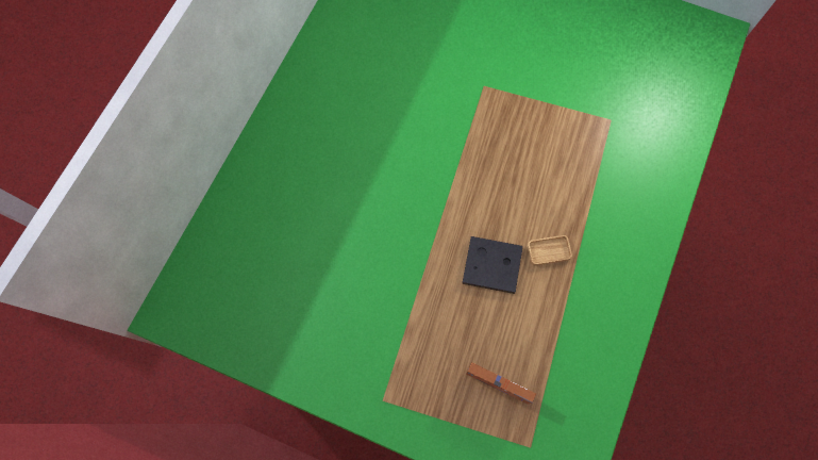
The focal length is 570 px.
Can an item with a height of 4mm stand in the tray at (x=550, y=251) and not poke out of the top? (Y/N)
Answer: Y
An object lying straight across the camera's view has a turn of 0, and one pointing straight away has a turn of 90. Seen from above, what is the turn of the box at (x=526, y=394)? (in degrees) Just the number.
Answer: 27
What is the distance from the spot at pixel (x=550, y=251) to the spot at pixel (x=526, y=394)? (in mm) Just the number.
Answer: 253
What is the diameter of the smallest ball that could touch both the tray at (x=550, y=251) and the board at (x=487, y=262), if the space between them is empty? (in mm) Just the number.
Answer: 9
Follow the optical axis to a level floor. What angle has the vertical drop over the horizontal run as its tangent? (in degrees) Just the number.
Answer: 71
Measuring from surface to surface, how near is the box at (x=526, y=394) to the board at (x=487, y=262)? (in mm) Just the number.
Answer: 131
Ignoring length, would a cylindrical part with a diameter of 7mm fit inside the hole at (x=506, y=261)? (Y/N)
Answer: Y
